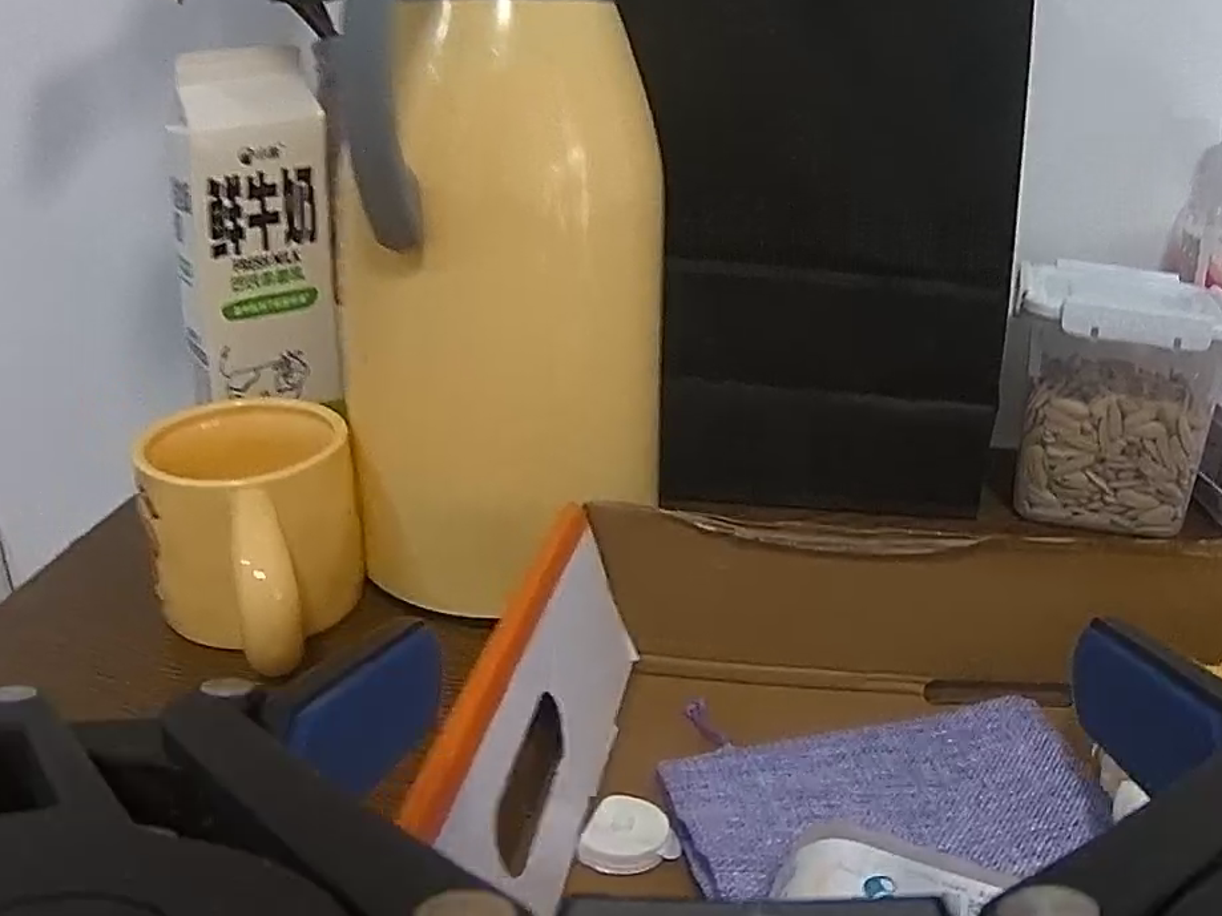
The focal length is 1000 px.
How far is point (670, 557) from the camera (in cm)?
35.6
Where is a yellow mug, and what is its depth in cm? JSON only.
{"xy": [245, 487], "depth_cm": 33.2}
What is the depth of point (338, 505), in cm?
37.7
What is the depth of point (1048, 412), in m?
0.501
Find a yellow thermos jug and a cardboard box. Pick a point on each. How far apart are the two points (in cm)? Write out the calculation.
Yellow thermos jug: pixel (503, 186), depth ≈ 35.2 cm
Cardboard box: pixel (799, 630), depth ≈ 36.3 cm
Gap in the image plane ≈ 19.7 cm
Depth gap = 36.3 - 35.2 = 1.1 cm
Total distance = sqrt(gap in the image plane^2 + depth gap^2) = sqrt(19.7^2 + 1.1^2) = 19.7 cm
